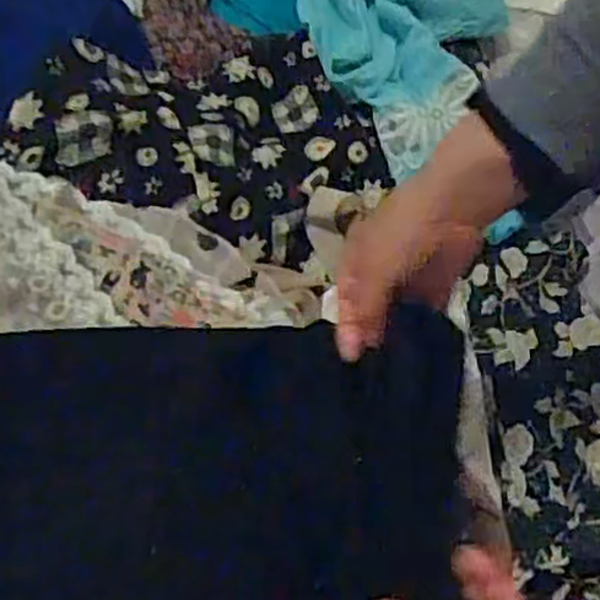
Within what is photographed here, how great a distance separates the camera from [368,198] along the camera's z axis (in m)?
0.720

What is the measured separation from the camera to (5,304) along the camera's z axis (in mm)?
598

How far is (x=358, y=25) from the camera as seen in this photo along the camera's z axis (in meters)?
0.796

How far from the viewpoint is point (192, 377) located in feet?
2.061

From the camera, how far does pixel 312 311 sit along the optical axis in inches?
26.84

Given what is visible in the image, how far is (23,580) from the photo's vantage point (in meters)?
0.590

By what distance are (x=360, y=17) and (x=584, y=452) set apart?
17.67 inches

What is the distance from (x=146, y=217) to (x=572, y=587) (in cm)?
42.9

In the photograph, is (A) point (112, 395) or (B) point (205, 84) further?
(B) point (205, 84)

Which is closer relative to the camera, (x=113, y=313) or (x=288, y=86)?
(x=113, y=313)

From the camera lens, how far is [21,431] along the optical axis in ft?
1.983

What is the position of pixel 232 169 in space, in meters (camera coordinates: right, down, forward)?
(-0.054, -0.108, 0.701)

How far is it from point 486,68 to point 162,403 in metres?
0.453

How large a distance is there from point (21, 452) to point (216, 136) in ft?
0.904

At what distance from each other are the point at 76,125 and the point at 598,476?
496 mm

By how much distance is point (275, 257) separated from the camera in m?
0.698

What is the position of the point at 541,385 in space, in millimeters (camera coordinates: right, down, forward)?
(206, 72, 718)

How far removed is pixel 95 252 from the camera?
623mm

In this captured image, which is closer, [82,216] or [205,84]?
[82,216]

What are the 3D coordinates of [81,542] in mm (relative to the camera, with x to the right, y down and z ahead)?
(-133, 148, 602)
